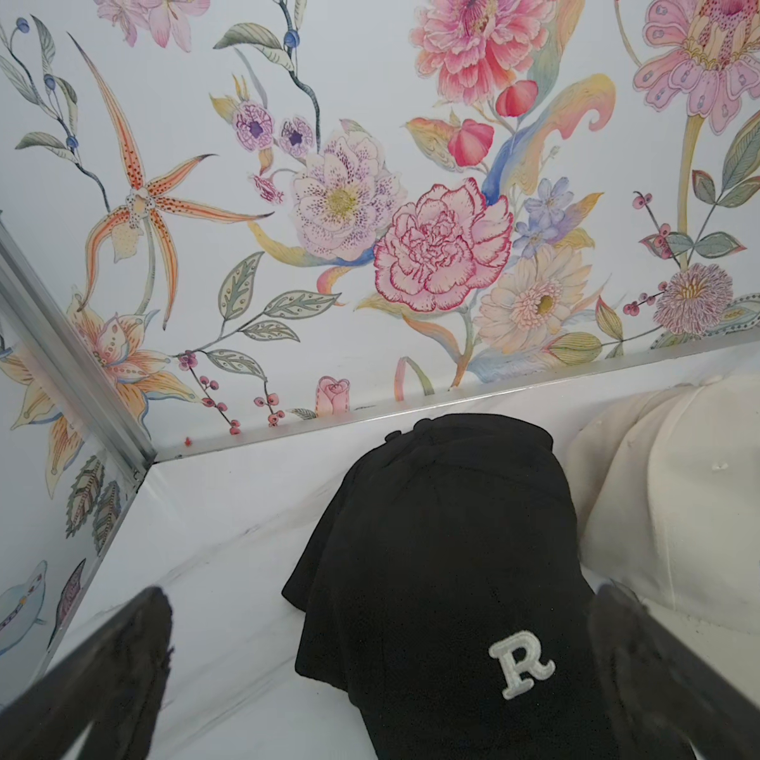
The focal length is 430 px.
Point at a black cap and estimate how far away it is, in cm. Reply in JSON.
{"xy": [436, 574], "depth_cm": 22.7}
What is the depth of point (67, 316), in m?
0.485
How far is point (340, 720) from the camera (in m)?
0.285
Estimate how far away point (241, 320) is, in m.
0.500
